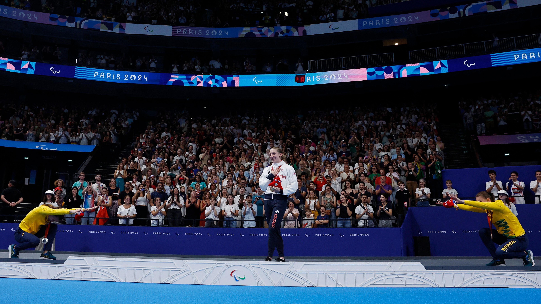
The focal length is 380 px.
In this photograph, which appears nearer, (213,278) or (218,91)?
(213,278)

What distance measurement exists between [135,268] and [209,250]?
546cm

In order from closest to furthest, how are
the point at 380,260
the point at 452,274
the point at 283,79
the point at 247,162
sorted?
1. the point at 452,274
2. the point at 380,260
3. the point at 247,162
4. the point at 283,79

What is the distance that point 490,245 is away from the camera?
6.26m

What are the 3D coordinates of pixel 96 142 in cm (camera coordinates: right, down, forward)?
(-789, -45, 1744)

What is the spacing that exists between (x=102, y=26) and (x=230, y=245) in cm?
1493

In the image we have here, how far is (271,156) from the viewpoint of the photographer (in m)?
5.57

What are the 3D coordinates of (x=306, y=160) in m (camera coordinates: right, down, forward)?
(1.20, 0.30, 12.87)

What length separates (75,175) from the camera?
44.7ft

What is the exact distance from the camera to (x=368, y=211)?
984 cm

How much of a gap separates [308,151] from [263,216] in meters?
4.79

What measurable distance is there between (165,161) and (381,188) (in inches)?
315

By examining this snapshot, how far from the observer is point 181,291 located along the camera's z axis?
4.27 metres

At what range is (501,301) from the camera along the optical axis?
3.76 metres

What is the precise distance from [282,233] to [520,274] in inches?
241

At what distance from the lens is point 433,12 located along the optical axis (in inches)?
725

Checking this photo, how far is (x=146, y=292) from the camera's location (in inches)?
165

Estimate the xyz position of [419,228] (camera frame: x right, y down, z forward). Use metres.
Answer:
(3.78, 1.94, 9.80)

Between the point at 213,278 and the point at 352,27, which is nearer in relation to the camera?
the point at 213,278

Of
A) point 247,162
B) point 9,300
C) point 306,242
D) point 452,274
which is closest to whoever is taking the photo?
point 9,300

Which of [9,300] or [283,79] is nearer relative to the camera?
[9,300]

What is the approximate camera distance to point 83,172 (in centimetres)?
1498

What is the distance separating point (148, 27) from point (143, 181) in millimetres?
11059
